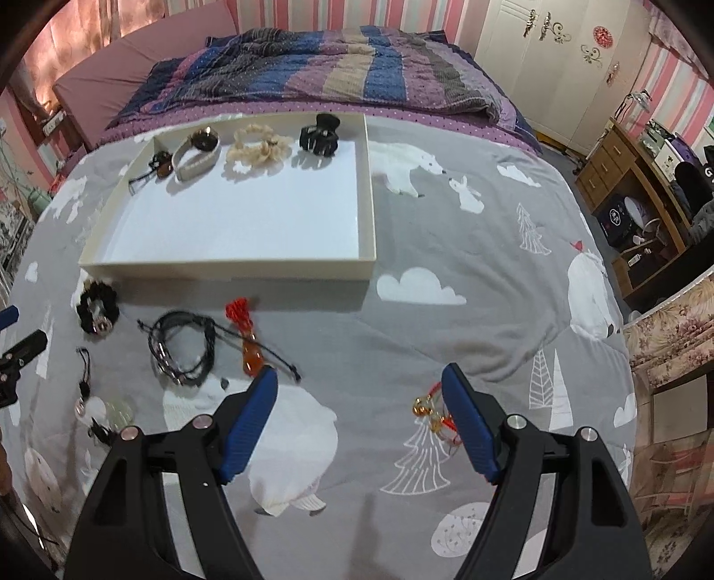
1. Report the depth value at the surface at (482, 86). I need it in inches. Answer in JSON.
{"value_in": 39.3}
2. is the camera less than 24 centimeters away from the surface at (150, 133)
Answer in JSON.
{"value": false}
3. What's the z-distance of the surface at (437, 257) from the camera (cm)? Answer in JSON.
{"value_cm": 25.7}
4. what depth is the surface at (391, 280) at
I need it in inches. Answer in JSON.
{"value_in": 9.5}
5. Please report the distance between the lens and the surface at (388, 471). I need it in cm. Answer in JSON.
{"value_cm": 17.4}
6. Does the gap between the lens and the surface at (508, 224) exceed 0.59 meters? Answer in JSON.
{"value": false}
